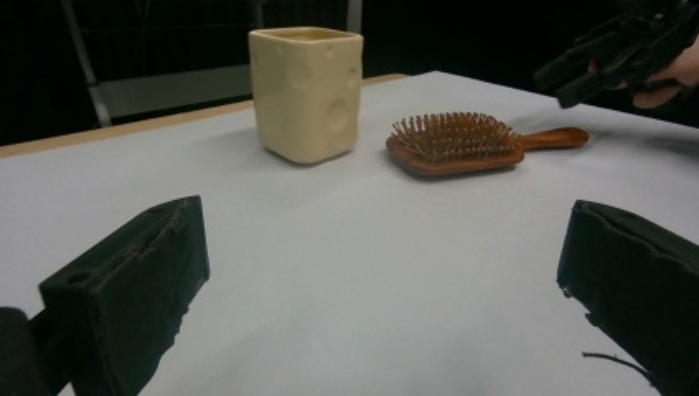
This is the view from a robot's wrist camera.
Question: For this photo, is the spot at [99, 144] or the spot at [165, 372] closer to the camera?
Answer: The spot at [165, 372]

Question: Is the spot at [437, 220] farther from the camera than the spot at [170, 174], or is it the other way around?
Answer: The spot at [170, 174]

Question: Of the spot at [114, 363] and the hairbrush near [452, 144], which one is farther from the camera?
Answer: The hairbrush near [452, 144]

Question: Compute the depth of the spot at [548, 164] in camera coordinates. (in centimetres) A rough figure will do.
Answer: About 37 centimeters

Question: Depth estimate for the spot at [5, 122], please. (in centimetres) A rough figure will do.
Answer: About 135 centimeters

